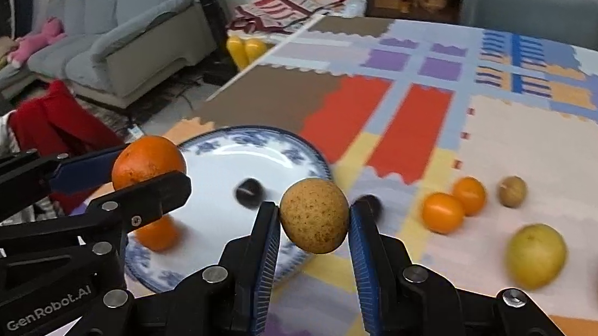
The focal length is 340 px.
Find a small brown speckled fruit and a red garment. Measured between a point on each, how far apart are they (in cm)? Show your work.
Small brown speckled fruit: pixel (313, 209), depth ≈ 11.4 cm
Red garment: pixel (53, 123), depth ≈ 45.4 cm
Offset across the image ≈ 45.3 cm
Depth offset = 45.4 − 11.4 = 34.0 cm
Distance = √(offset across the image² + depth offset²) = √(45.3² + 34.0²) = 56.6 cm
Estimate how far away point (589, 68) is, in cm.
43.8
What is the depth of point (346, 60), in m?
0.54
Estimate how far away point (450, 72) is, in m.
0.47
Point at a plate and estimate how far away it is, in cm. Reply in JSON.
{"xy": [222, 157], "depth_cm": 36.9}
